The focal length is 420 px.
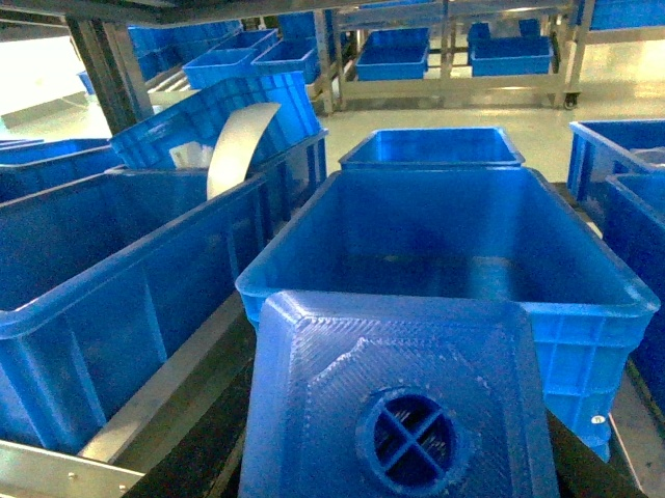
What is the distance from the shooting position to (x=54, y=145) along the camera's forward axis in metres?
1.346

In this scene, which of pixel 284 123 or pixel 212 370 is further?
pixel 284 123

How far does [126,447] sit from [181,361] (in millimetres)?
122

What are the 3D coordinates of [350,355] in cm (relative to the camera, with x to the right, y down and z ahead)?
(0.1, 1.4, 6.3)

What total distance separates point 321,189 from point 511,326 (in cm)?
58.9

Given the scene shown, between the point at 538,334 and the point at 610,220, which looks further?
the point at 610,220

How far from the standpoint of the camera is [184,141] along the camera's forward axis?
83.5 cm

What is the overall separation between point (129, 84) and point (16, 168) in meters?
0.324

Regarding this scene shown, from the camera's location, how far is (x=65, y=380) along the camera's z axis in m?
0.383

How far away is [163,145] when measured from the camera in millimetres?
846

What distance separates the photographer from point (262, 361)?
6.5cm

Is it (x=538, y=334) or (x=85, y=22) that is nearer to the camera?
(x=538, y=334)

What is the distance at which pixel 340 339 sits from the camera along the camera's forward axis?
0.209 ft

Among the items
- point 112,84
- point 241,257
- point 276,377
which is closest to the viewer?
point 276,377

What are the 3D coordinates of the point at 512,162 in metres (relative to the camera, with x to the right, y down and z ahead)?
(0.284, -0.161, 0.689)

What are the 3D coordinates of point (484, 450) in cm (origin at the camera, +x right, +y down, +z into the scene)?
(2.0, 2.7, 5.9)

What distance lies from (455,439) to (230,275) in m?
0.632

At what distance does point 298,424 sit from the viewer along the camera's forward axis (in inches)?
2.36

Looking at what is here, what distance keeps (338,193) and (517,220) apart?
0.961 feet

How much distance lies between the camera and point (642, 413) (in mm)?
390

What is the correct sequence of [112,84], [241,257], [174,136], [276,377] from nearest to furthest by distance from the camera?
[276,377], [241,257], [174,136], [112,84]

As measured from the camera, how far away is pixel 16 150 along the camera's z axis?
123.7 centimetres

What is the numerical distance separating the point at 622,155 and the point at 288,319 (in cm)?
81.7
